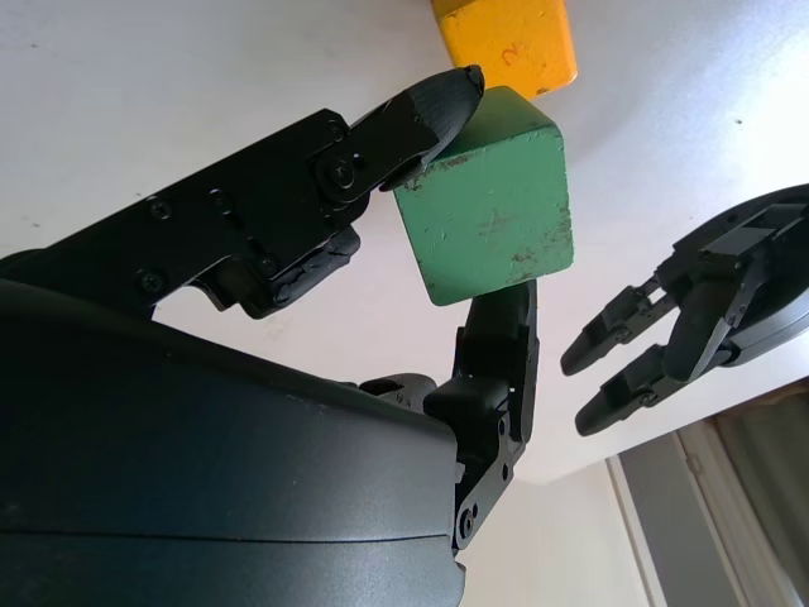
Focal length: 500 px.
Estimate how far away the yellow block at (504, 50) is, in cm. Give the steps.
Real span: about 5.2 cm
Edges: (449, 50), (574, 50)
Span in the image = 574 - 449 = 125 px
Depth = focal length * real span / span in the image = 500 * 5.2 / 125 = 20.8 cm
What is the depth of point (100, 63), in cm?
29.3
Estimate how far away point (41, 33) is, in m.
0.278
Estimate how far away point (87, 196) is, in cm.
37.0
